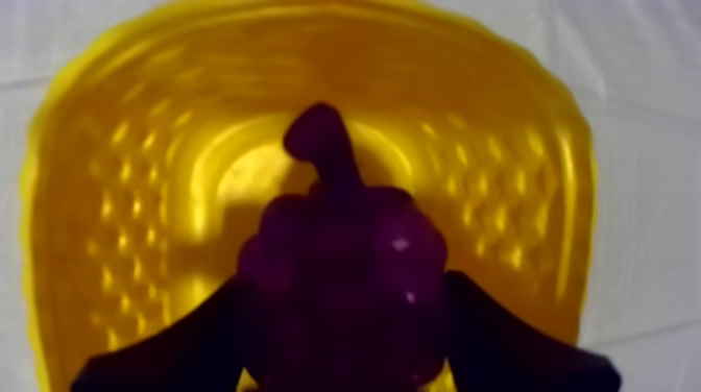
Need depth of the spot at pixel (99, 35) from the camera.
18.3 centimetres
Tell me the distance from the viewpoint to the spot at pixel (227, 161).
18.8 centimetres
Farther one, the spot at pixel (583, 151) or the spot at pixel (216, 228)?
the spot at pixel (583, 151)
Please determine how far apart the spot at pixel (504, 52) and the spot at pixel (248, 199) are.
16.0 centimetres
